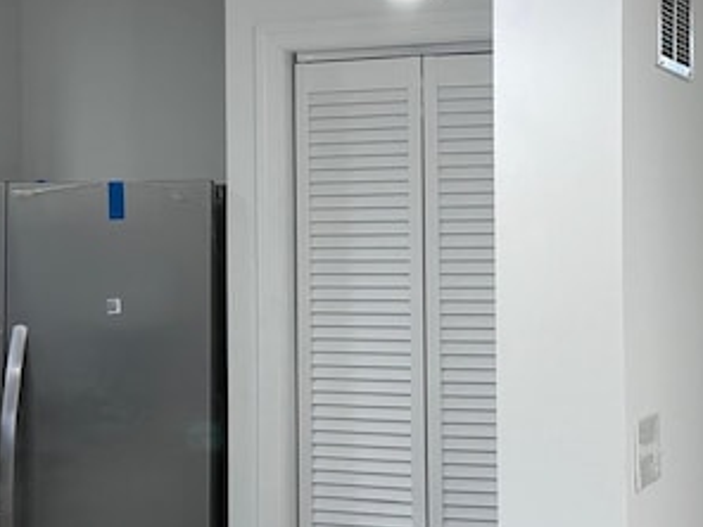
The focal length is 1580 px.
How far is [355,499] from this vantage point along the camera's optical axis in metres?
3.68

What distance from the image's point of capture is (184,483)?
367 centimetres

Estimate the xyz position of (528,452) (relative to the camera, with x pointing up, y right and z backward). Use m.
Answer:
(-0.34, 0.32, -2.85)

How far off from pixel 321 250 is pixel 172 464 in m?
0.61

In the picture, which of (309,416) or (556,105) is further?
(309,416)

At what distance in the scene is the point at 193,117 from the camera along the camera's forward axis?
4.59m

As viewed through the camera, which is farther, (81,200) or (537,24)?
(81,200)

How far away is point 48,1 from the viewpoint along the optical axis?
15.4 ft

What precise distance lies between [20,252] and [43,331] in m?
0.20

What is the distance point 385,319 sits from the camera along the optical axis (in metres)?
3.65

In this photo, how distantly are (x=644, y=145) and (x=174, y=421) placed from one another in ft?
4.35

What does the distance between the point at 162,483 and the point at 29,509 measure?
331 millimetres

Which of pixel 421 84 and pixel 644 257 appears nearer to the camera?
pixel 644 257

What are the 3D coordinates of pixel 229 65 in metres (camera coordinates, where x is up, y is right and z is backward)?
(0.47, -0.29, -3.72)

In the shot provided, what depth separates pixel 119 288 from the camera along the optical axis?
3699 mm

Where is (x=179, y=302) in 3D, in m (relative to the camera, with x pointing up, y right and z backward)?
(-0.09, -0.40, -3.67)

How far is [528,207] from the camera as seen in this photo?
2850 millimetres

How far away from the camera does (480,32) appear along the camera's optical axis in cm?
350

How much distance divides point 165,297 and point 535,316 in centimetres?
113

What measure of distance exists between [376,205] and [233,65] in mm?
476

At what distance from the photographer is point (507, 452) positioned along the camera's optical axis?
9.40 ft
